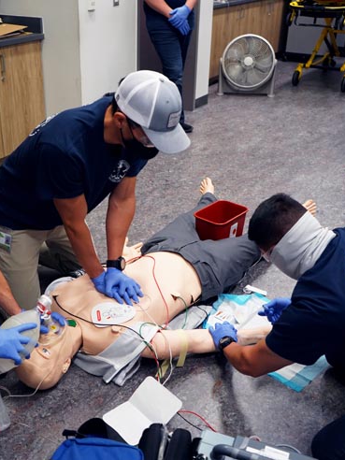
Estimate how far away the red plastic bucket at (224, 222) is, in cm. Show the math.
Endpoints: (194, 216), (246, 216)
True span ≈ 23.7 cm
Apparent span = 246 − 194 = 52 px
Focal length ≈ 530 px
Distance = focal length × true span ÷ apparent span = 530 × 23.7 ÷ 52 = 241.6 cm
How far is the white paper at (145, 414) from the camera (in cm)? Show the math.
Endpoints: (118, 434), (169, 390)
True span ≈ 21.4 cm
Apparent span = √((169 − 118)² + (434 − 390)²) = 67 px
Distance = focal length × true span ÷ apparent span = 530 × 21.4 ÷ 67 = 169.3 cm
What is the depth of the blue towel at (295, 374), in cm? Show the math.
Endpoints: (273, 378), (325, 357)
True span ≈ 19.4 cm
Apparent span = √((325 − 273)² + (378 − 357)²) = 56 px
Distance = focal length × true span ÷ apparent span = 530 × 19.4 ÷ 56 = 183.6 cm
